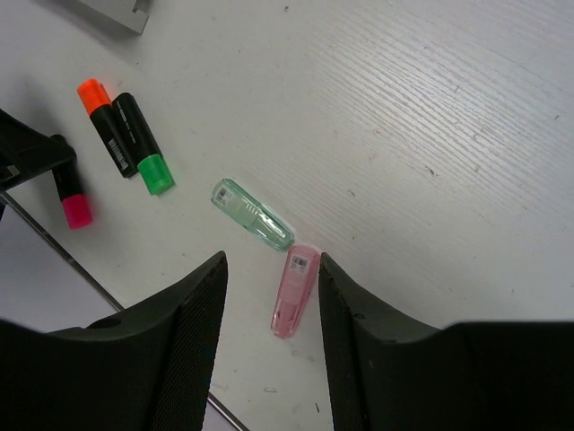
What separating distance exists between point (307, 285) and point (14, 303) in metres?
0.407

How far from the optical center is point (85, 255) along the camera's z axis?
15.72 inches

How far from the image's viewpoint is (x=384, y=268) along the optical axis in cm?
28.1

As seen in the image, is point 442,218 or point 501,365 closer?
point 501,365

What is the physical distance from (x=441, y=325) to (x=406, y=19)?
232 millimetres

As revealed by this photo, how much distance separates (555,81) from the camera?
23.0 centimetres

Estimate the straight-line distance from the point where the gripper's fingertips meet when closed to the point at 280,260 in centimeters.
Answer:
16.4

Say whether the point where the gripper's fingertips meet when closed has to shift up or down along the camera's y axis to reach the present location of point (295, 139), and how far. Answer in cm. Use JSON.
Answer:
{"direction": "up", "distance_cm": 8.5}

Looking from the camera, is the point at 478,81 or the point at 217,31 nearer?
the point at 478,81

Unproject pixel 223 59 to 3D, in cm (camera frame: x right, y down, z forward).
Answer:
(-5.7, -14.4, 31.3)

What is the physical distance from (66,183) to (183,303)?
1.197ft

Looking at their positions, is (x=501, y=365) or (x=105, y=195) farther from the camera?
(x=105, y=195)

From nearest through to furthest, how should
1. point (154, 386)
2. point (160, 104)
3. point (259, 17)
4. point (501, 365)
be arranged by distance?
point (501, 365), point (154, 386), point (259, 17), point (160, 104)

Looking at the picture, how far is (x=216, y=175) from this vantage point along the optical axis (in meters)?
0.328

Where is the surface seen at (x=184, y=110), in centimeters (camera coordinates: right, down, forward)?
(-9.8, -10.5, 33.3)

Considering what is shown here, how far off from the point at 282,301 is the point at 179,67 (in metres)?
0.237

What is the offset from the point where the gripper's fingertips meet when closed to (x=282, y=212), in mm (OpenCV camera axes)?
(3, -24, 158)

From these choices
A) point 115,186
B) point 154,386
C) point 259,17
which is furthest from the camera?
point 115,186

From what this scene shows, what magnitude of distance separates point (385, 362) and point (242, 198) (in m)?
0.267

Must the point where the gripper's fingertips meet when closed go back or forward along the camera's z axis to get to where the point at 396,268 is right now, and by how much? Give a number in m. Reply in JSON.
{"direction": "forward", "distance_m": 0.129}

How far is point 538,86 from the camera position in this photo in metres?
0.233

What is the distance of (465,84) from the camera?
249 millimetres

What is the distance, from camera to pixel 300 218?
0.993ft

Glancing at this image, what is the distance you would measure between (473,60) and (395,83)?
5.5 cm

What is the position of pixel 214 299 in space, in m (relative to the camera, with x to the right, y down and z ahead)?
(-0.025, 0.027, 0.122)

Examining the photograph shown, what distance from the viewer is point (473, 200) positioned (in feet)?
0.833

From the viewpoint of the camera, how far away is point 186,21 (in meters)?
0.323
